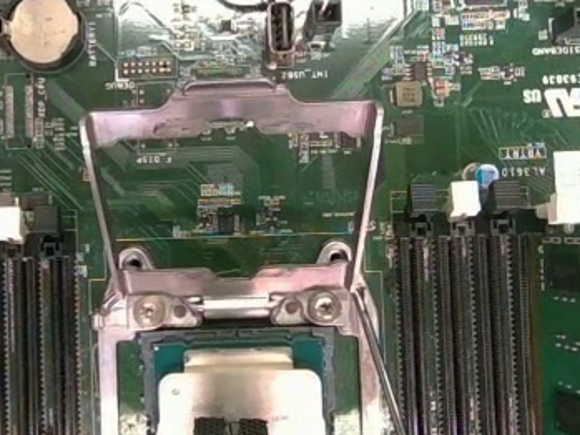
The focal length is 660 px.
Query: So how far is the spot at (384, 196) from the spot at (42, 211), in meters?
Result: 0.091 meters
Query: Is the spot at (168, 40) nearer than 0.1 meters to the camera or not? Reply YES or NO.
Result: NO
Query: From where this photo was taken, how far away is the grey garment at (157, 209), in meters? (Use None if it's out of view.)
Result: None
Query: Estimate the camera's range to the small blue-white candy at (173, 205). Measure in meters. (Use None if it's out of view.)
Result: None
